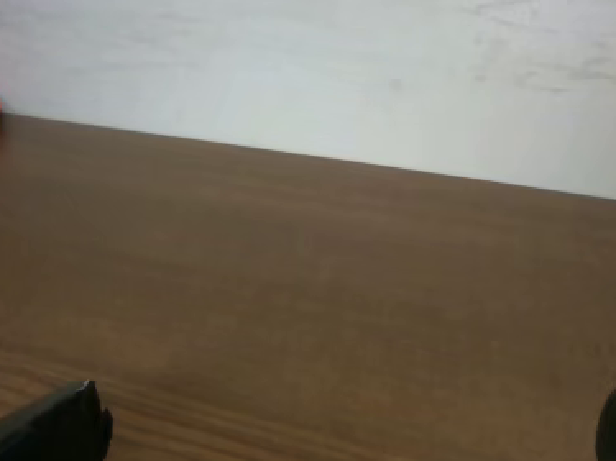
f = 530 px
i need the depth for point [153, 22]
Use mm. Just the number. 623
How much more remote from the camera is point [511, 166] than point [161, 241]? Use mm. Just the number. 111
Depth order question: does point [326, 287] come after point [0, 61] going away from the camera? no
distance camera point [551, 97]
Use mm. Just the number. 539
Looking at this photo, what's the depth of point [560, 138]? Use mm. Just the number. 557
